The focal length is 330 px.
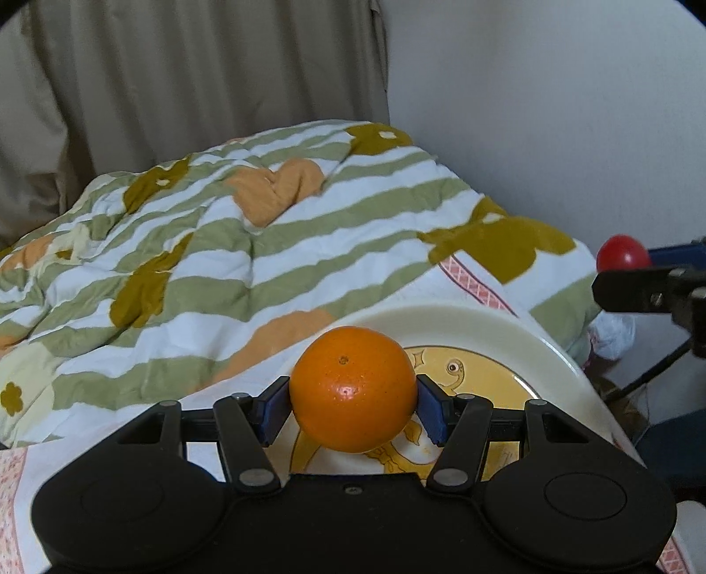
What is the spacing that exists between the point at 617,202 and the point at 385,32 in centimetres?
88.7

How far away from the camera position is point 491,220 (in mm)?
461

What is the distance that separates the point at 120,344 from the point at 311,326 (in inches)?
13.57

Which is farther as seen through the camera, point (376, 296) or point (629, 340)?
point (629, 340)

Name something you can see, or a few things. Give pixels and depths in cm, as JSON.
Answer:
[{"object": "orange", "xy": [351, 388], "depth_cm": 12.1}, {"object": "plate", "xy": [485, 320], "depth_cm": 19.4}]

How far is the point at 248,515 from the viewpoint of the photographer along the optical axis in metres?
0.05

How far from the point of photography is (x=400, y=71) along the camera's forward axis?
0.87 m

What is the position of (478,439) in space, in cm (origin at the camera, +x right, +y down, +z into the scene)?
(3.3, 3.4, 7.7)

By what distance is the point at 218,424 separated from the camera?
8.6cm

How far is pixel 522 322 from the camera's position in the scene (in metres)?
0.19

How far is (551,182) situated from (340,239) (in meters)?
0.49

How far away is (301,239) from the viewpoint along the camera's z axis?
594 mm

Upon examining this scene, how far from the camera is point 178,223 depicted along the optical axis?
617mm

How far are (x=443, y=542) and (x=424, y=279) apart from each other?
9.25 inches

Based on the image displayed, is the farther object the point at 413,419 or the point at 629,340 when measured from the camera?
the point at 629,340

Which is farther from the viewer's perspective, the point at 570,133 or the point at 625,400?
the point at 625,400

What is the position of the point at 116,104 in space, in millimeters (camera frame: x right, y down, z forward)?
(-772, -662, 705)

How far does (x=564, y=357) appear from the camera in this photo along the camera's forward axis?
16.9 cm
